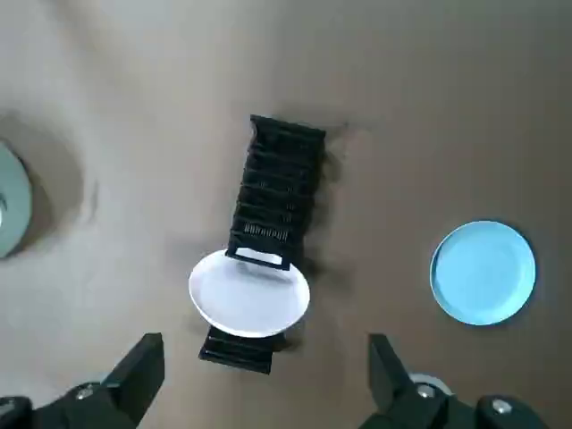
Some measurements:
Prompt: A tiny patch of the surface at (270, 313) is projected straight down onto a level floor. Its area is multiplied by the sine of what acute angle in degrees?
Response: 14°

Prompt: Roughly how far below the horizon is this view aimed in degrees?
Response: 86°

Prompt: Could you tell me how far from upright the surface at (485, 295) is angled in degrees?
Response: 89°

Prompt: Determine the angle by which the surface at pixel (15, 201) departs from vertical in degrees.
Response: 5°

